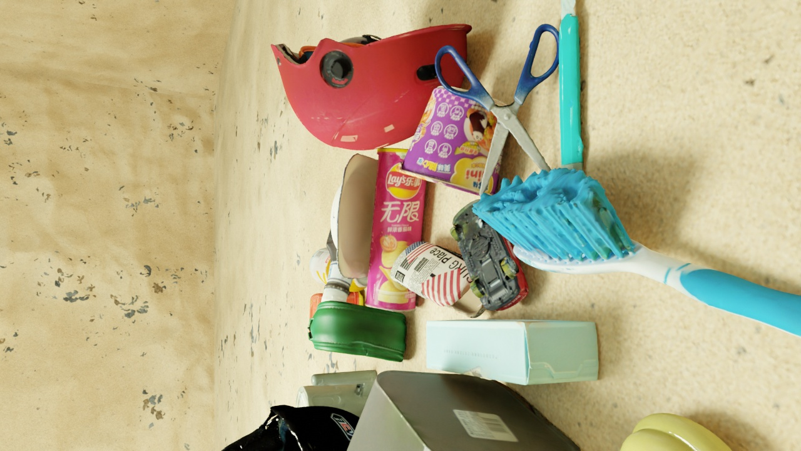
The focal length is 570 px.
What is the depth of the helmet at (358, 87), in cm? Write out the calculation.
Edge pixels: (271, 49), (471, 27)
Physical size ≈ 24.7 cm
Size in pixels = sqrt((471 - 271)^2 + (49 - 27)^2) = 201 px
Distance = focal length * physical size / size in pixels = 570 * 24.7 / 201 = 70.0 cm
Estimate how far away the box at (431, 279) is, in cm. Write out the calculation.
Edge pixels: (392, 266), (484, 309)
Physical size ≈ 11.8 cm
Size in pixels = sqrt((484 - 392)^2 + (309 - 266)^2) = 102 px
Distance = focal length * physical size / size in pixels = 570 * 11.8 / 102 = 65.9 cm
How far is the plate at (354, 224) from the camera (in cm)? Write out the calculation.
Edge pixels: (357, 154), (347, 277)
Physical size ≈ 17.0 cm
Size in pixels = sqrt((357 - 347)^2 + (277 - 154)^2) = 123 px
Distance = focal length * physical size / size in pixels = 570 * 17.0 / 123 = 78.8 cm
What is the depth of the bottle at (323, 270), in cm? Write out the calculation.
Edge pixels: (315, 251), (361, 290)
Physical size ≈ 10.1 cm
Size in pixels = sqrt((361 - 315)^2 + (290 - 251)^2) = 60 px
Distance = focal length * physical size / size in pixels = 570 * 10.1 / 60 = 96.0 cm
